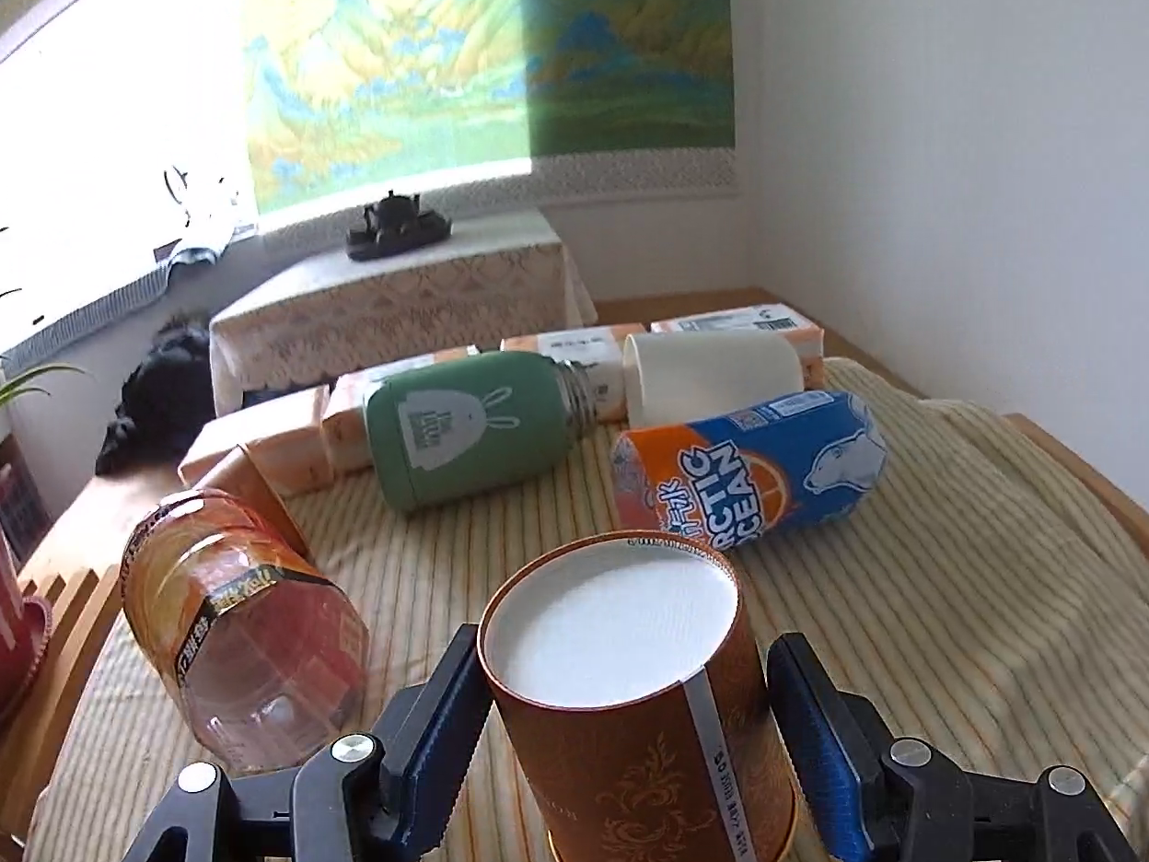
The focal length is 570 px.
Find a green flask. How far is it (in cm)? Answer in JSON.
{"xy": [479, 422], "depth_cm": 27.8}
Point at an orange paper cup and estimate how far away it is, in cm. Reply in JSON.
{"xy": [621, 667], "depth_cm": 9.3}
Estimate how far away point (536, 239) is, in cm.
97.3
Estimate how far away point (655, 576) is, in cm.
11.2
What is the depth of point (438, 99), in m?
1.248
